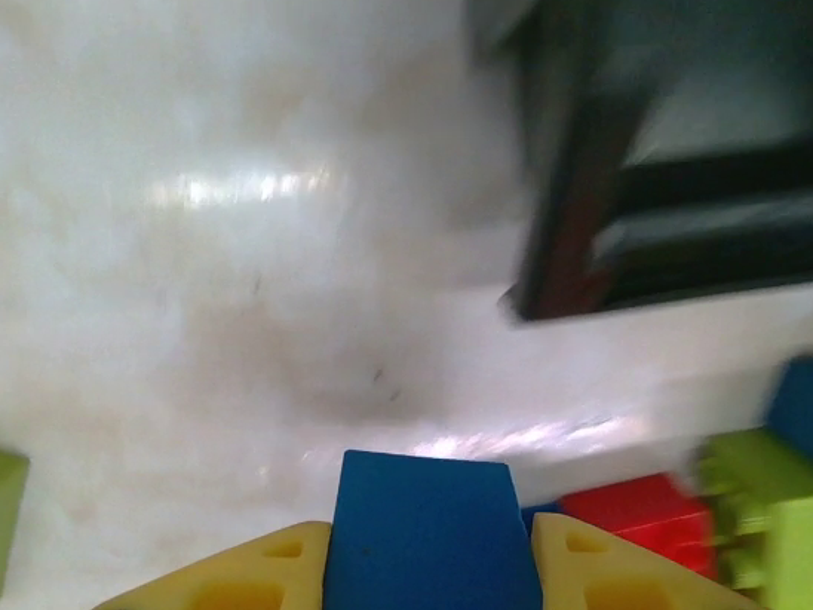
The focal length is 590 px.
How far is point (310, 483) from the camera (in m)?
0.155
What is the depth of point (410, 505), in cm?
9.0
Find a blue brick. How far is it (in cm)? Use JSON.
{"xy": [430, 578], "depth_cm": 7.7}
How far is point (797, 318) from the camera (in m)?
0.148
